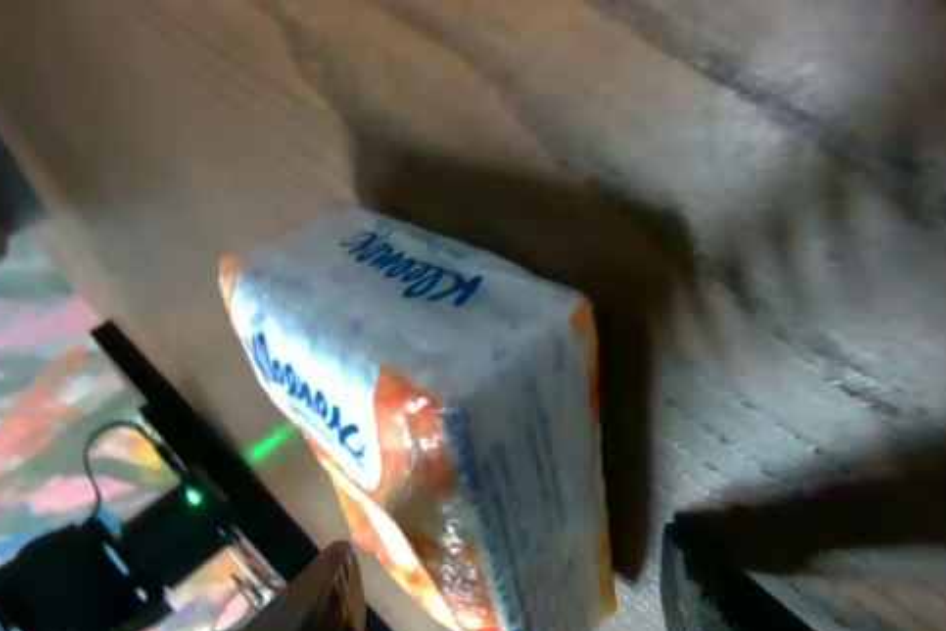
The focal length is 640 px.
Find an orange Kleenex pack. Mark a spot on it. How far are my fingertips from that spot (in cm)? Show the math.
Where the fingertips would meet: at (498, 583), depth ≈ 9.5 cm
Orange Kleenex pack: at (420, 349), depth ≈ 7.0 cm
Forward = object depth - fingertip depth = 7.0 - 9.5 = -2.5 cm
Right of the fingertips ≈ -0.9 cm
Down from the fingertips ≈ -3.5 cm
Total distance = sqrt(forward^2 + right^2 + down^2) = sqrt((-2.5)^2 + (-0.9)^2 + (-3.5)^2) = 4.4 cm
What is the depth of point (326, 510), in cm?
30.6
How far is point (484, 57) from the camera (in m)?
0.07
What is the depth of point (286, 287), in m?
0.09
